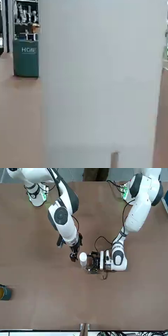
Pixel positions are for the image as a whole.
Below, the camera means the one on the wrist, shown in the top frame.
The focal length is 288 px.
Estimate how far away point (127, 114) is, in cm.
13.0
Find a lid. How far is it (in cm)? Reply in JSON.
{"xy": [103, 64], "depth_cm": 12.1}
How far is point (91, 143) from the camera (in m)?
0.131
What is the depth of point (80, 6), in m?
0.115
